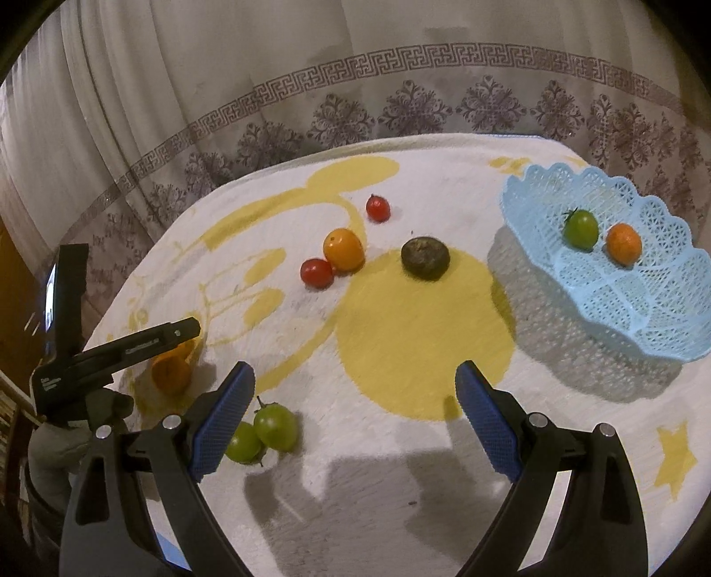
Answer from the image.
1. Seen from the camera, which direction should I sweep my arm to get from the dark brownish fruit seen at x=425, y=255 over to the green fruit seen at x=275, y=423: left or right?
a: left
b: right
a
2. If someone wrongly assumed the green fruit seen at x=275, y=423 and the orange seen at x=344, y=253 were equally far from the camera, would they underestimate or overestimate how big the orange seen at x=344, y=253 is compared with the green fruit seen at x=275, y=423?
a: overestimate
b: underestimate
b
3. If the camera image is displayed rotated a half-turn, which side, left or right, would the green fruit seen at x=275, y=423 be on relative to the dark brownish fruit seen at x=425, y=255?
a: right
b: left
a
